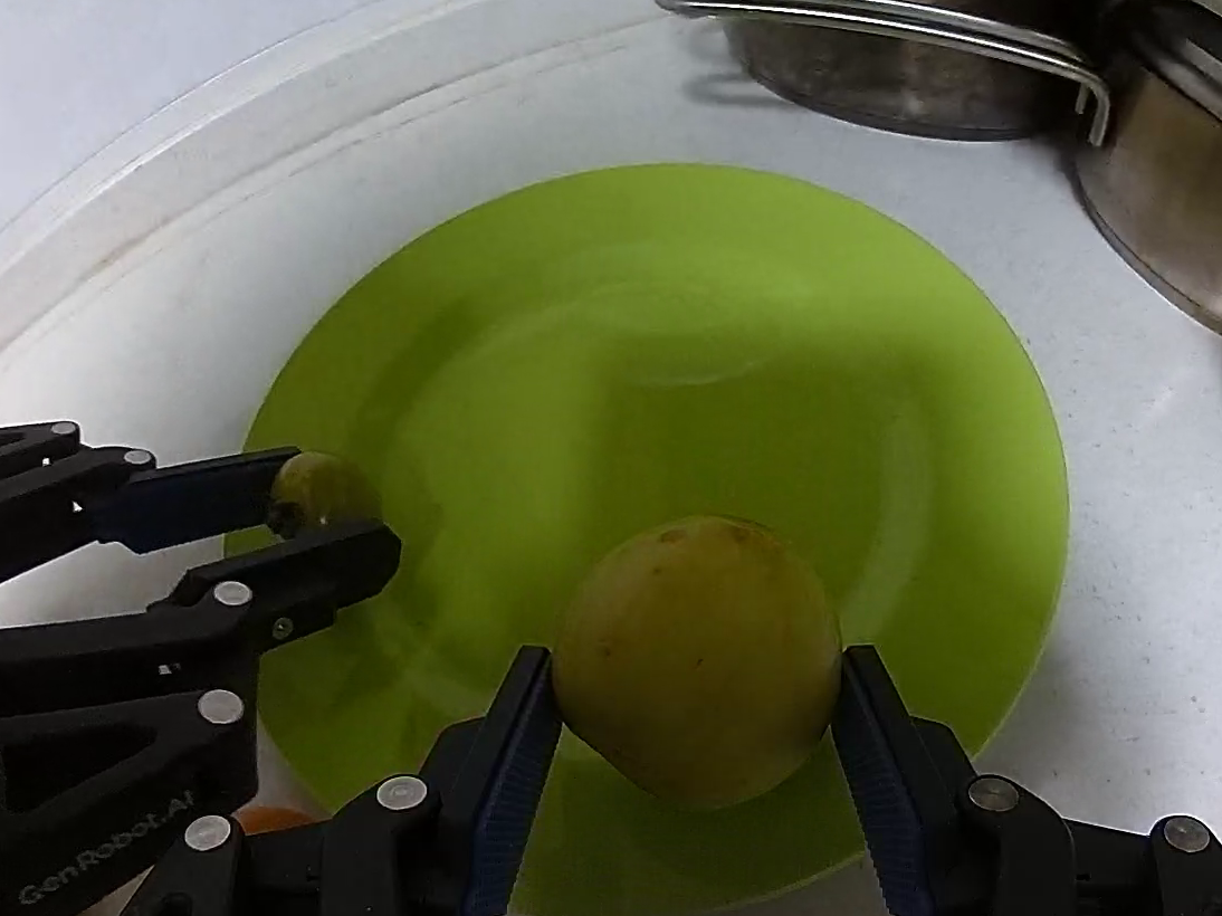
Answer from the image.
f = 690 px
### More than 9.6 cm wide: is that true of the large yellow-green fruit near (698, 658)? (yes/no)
no

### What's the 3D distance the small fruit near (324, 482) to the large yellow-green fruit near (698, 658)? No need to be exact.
The distance from the small fruit near (324, 482) to the large yellow-green fruit near (698, 658) is 10 cm.

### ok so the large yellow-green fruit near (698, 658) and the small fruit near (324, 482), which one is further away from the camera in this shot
As for the large yellow-green fruit near (698, 658) and the small fruit near (324, 482), the farther away is the small fruit.

